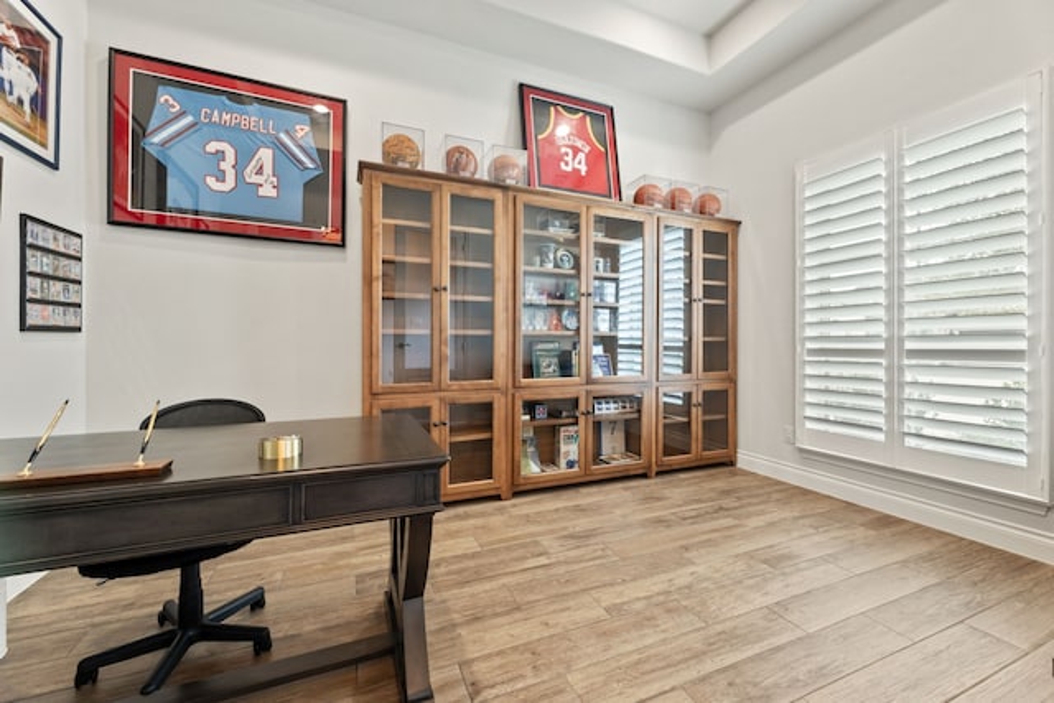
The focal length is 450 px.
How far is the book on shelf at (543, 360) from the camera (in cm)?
315.0
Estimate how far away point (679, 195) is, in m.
3.57
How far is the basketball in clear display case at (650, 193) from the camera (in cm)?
348.0
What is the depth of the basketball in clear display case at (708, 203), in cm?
365.5
